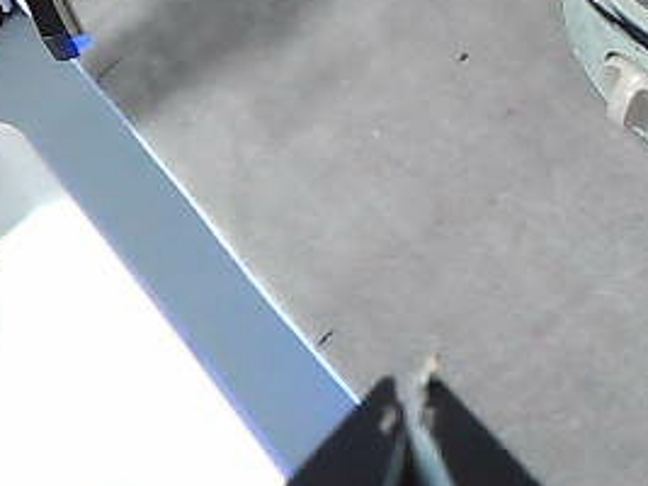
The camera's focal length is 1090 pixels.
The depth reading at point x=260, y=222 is 553 mm.
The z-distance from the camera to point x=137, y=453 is 522 mm.
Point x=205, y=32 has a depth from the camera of 616 mm.
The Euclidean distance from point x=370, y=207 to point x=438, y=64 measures 84 mm.
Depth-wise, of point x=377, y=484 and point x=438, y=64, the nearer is point x=377, y=484.
